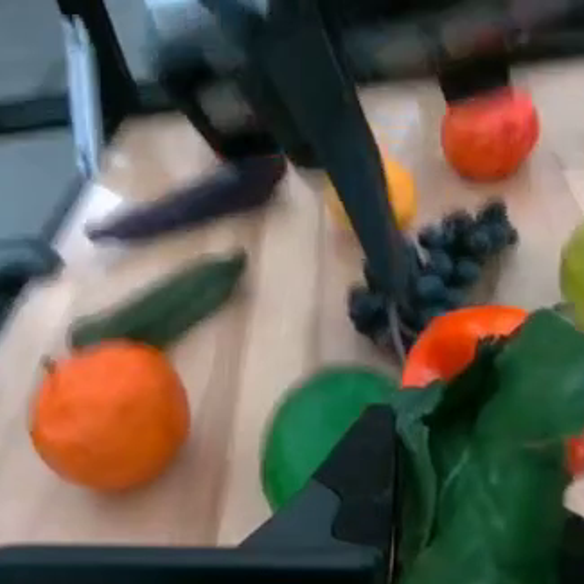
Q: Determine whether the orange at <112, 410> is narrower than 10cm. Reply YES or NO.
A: YES
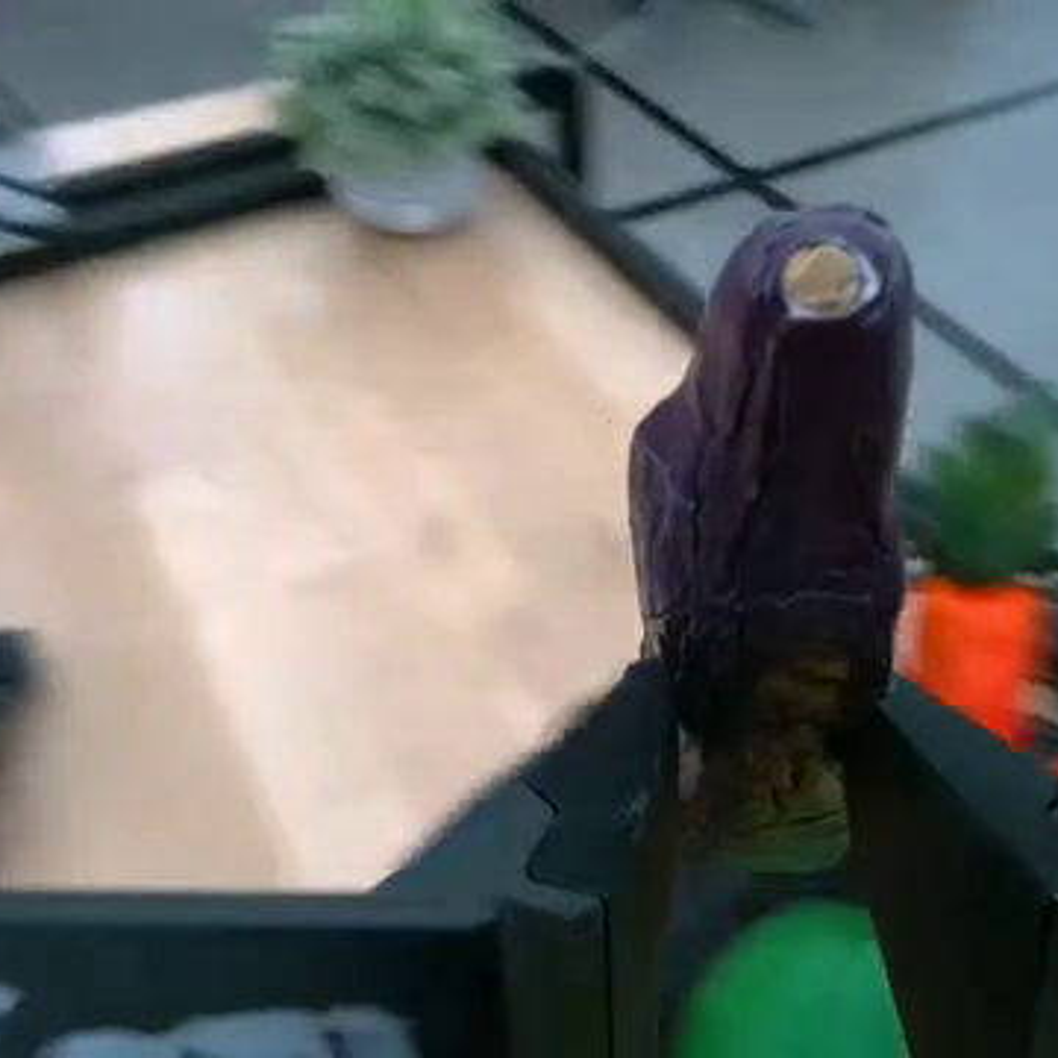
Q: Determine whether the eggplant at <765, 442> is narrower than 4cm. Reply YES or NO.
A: YES
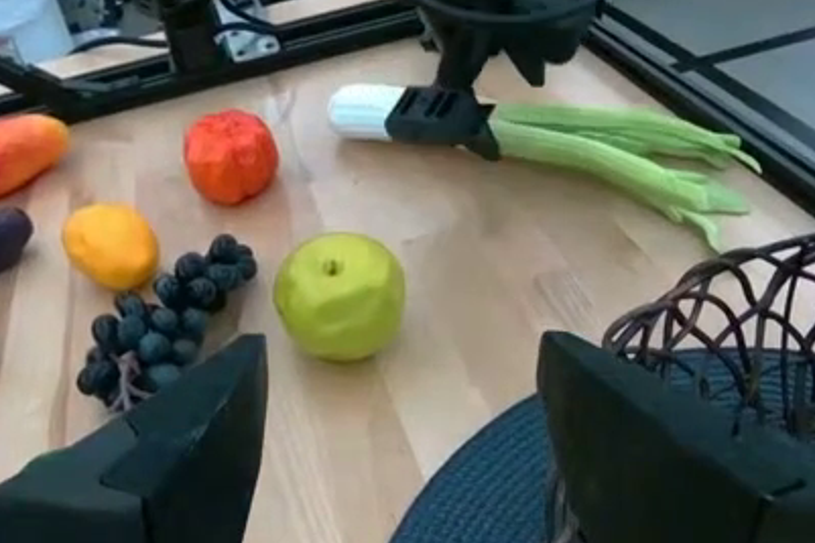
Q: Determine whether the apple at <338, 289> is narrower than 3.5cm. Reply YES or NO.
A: NO
